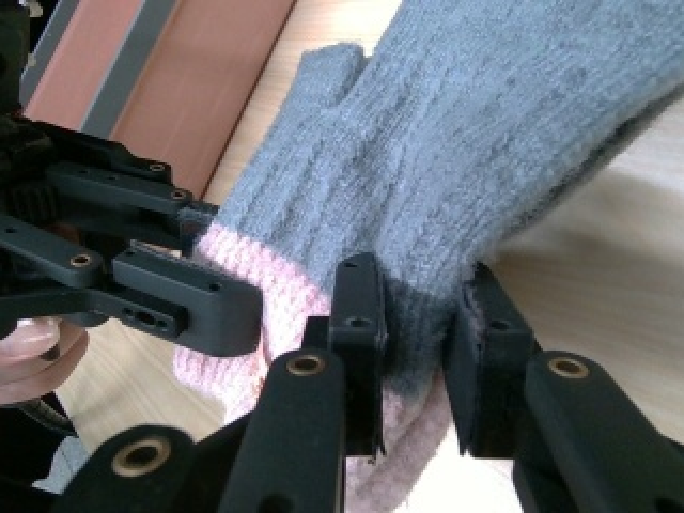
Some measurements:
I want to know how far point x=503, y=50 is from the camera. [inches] 3.6 inches, roughly.
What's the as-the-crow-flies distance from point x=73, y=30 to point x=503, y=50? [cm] I'd say 43.2 centimeters.
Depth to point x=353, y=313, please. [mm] 76 millimeters or so.
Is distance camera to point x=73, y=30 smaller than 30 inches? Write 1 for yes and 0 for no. 1
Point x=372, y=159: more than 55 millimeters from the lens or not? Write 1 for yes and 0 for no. 1
